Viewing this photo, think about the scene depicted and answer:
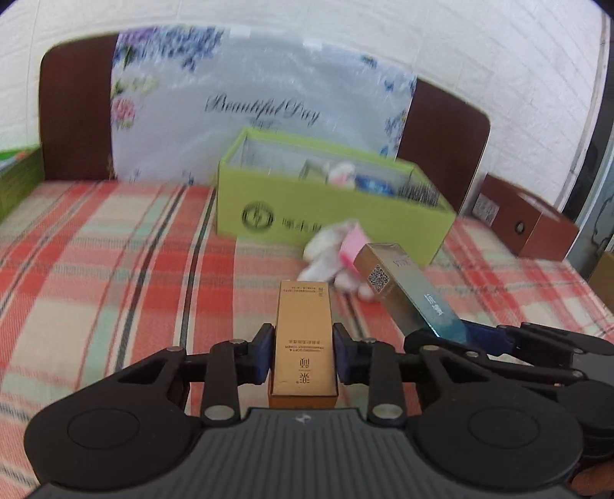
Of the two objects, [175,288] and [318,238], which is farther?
[318,238]

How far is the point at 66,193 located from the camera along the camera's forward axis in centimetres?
33.0

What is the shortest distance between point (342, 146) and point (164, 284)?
320 mm

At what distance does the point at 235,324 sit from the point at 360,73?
15.81 inches

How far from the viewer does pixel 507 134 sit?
49.3cm

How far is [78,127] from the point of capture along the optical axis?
0.321 meters

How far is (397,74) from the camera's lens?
0.378 metres

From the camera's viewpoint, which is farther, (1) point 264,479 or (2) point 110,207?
(2) point 110,207

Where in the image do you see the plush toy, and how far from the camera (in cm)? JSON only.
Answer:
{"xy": [334, 253], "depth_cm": 28.6}

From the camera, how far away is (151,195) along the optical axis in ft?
1.207

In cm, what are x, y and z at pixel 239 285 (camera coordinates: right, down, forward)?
(-6.1, 2.5, 27.1)

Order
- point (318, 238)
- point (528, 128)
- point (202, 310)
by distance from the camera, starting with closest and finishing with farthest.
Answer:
point (202, 310) < point (318, 238) < point (528, 128)

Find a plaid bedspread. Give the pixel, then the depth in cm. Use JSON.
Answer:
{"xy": [115, 248], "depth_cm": 26.7}

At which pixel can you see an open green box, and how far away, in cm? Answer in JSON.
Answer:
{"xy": [326, 203], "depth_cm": 30.1}

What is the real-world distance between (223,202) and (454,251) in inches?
14.20

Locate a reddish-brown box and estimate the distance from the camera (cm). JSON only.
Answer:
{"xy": [525, 219], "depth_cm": 44.0}

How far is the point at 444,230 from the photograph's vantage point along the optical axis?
0.321 meters

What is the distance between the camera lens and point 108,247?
0.265 m

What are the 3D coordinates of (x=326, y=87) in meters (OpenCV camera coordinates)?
(0.036, -0.263, 0.379)

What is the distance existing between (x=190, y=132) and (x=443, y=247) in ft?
1.441

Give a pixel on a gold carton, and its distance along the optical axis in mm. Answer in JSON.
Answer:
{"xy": [302, 338], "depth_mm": 128}

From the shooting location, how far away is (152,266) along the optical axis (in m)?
0.261
